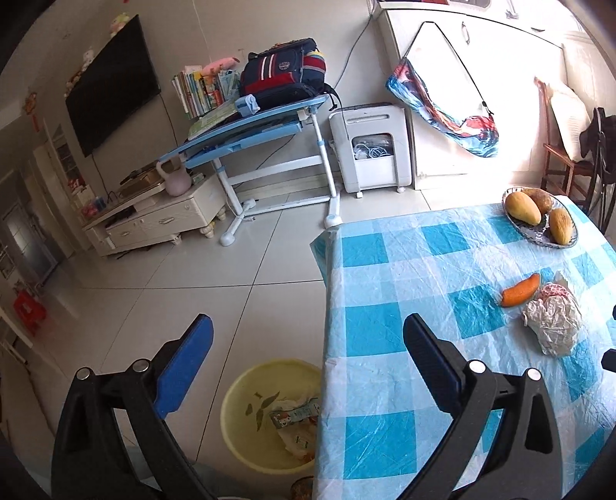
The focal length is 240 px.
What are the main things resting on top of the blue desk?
Books and a backpack
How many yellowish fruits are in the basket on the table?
There are three fruits in the basket.
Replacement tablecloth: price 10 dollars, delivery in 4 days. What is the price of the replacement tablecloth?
10 dollars
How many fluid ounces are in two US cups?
16 fluid ounces
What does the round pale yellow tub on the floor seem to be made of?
Plastic
distance the yellow basin at x=250, y=389 and the spot at pixel x=183, y=232
Tell me briefly.
Best guess: 144 centimetres.
